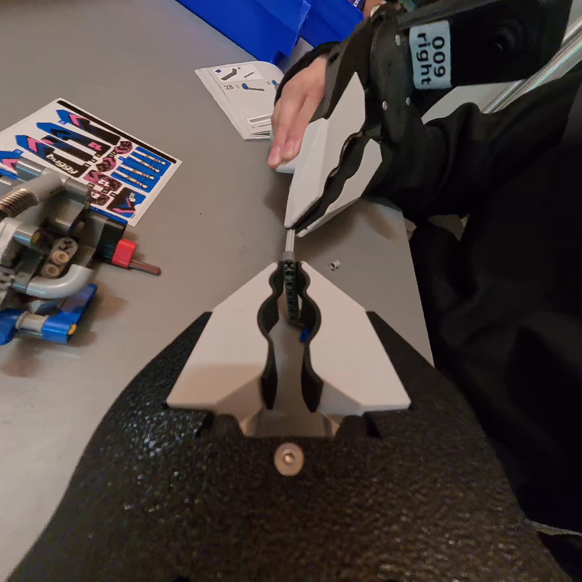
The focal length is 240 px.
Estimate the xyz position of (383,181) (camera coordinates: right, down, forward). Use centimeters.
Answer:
(11.5, -13.7, 30.3)

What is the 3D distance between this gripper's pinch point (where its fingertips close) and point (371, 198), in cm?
23.2

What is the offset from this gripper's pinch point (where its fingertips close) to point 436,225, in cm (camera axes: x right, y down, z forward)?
(22.1, -8.5, 21.8)

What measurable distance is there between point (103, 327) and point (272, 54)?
42.5cm

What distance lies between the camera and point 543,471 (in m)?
0.240

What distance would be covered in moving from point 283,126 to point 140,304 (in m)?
0.156

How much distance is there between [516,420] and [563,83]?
364 millimetres

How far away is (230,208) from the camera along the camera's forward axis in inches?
8.00

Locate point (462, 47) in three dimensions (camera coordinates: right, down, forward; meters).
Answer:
(0.108, -0.154, 0.154)

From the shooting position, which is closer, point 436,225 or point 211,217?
point 211,217

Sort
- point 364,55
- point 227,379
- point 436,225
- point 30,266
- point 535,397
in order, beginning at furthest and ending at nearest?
point 436,225 > point 535,397 > point 364,55 > point 30,266 > point 227,379

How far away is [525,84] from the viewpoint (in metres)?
2.525

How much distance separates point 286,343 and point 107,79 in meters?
0.261

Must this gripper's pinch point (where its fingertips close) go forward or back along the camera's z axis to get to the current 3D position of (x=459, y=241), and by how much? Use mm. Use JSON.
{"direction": "forward", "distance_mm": 193}

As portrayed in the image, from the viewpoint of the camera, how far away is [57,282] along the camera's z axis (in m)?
0.096

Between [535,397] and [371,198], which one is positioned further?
[371,198]

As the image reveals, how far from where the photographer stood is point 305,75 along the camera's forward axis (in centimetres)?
17.4

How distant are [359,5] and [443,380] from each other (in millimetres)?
884

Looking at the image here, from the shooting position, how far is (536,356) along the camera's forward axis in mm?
231

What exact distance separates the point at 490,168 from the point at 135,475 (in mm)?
416

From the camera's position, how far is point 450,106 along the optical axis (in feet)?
8.903

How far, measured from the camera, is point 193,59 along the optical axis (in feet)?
0.903

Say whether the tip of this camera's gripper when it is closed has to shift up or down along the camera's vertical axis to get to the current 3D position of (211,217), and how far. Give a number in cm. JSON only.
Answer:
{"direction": "up", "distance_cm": 4.2}

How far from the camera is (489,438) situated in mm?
263

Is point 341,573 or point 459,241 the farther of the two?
point 459,241

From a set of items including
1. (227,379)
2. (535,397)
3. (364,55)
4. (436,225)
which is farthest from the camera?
(436,225)

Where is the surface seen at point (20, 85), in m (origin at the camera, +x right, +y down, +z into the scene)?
(-0.181, -0.137, 0.163)
